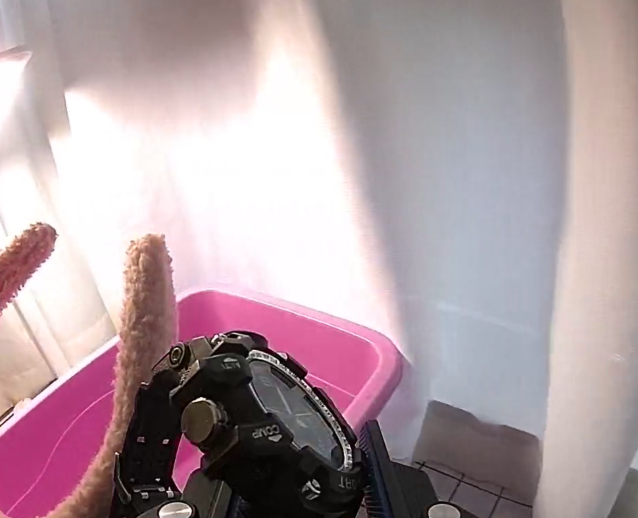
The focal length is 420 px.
**Question:** point column 509, row 157 or point column 584, row 71 nearer to camera
**Answer:** Point column 584, row 71

**Question:** Report the depth value at point column 483, row 407. Measure in mm.
**Answer:** Approximately 341 millimeters

**Question:** Depth estimate for point column 486, row 5, please. Measure in mm.
**Answer:** Approximately 210 millimeters

**Question:** is point column 595, row 148 further away than 400 millimeters from cam
**Answer:** No

**Question:** Point column 486, row 5 from point column 483, row 407, distance, in mm?
**Answer:** Approximately 325 millimeters

**Question:** Say whether point column 61, row 206 sits closer to the lens than point column 232, row 231 does.
**Answer:** No

